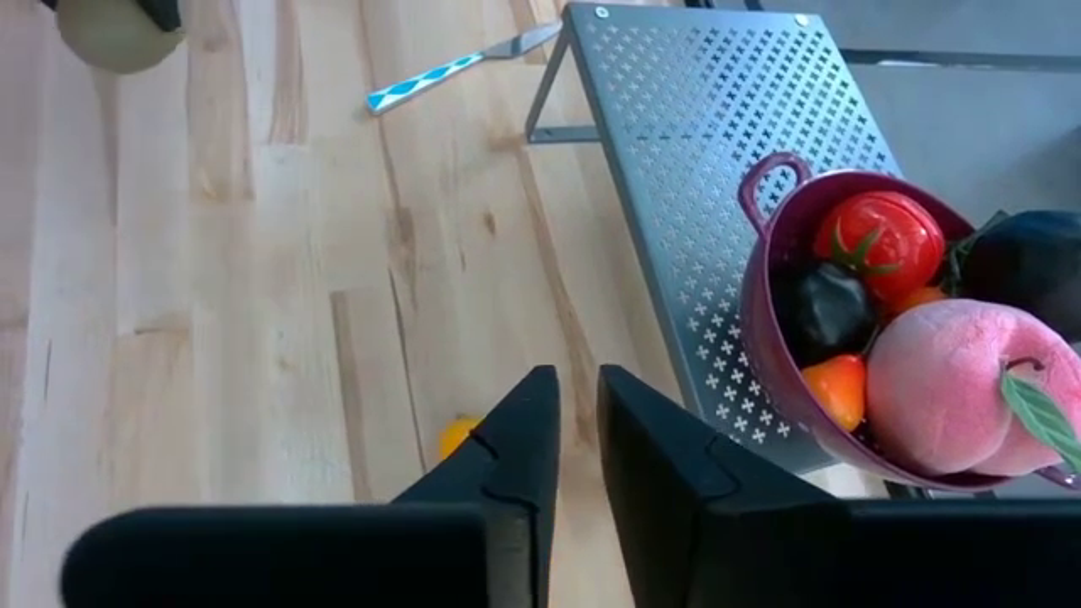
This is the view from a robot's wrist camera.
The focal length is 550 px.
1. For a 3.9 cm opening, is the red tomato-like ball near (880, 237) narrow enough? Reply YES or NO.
NO
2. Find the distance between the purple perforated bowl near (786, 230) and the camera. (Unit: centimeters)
Its depth is about 26.3 cm.
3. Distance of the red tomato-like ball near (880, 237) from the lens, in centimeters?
Looks like 25.0 cm.
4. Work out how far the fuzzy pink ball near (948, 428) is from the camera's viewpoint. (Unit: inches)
It's about 8.0 in away.
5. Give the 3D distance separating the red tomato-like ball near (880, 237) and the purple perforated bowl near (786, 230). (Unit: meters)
About 0.040 m.
